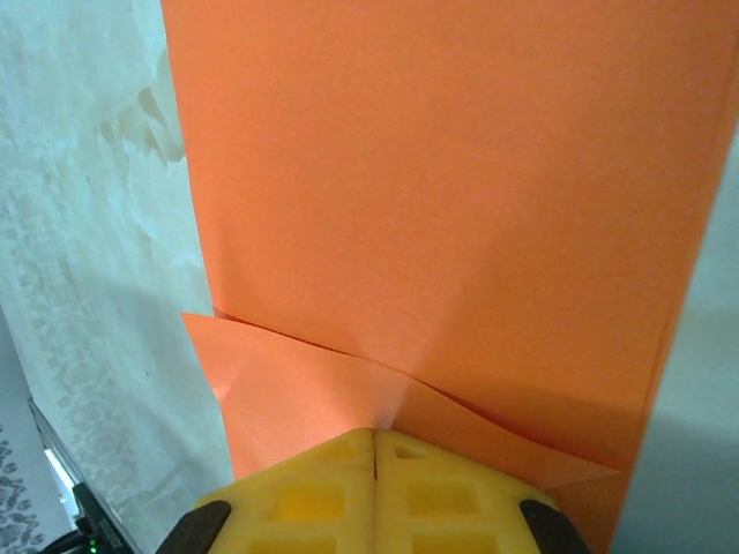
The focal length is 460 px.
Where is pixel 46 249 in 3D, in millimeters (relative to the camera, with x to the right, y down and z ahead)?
(-189, -19, 263)

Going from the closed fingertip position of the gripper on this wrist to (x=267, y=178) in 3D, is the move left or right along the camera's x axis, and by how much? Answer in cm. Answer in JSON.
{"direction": "left", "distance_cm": 2.2}

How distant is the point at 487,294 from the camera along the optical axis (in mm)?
66

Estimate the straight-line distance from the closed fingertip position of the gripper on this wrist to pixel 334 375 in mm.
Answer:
18

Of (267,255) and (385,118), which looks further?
(267,255)

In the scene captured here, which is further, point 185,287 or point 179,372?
point 179,372

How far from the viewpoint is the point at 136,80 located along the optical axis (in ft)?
0.407

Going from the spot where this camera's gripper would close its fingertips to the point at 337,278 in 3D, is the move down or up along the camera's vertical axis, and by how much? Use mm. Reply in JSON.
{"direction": "up", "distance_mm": 36}

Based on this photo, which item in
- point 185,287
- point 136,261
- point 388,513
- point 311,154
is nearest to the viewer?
point 388,513

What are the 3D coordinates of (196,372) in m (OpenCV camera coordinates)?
(-0.059, 0.031, 0.154)

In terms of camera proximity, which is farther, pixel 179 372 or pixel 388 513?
pixel 179 372

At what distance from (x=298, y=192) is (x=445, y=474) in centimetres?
5.7

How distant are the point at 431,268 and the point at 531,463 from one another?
0.109 feet

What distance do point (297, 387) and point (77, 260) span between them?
0.173 m

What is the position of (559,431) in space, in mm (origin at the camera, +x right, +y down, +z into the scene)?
(27, 21, 64)

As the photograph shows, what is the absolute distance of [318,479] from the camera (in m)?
0.071

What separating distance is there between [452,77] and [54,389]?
0.460m

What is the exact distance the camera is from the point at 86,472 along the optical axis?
410mm

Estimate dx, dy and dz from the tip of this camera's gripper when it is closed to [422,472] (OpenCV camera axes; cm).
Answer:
(0.8, -0.5, -2.1)

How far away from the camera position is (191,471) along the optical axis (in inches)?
7.46

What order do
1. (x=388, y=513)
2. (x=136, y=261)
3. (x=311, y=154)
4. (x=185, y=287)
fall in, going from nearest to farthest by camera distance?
1. (x=388, y=513)
2. (x=311, y=154)
3. (x=185, y=287)
4. (x=136, y=261)

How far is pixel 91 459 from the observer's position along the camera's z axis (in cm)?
36.5

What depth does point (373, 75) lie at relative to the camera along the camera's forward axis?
0.069 m

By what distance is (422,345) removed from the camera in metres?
0.077

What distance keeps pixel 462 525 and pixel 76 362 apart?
314 mm

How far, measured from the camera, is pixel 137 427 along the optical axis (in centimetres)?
23.2

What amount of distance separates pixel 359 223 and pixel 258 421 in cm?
7.3
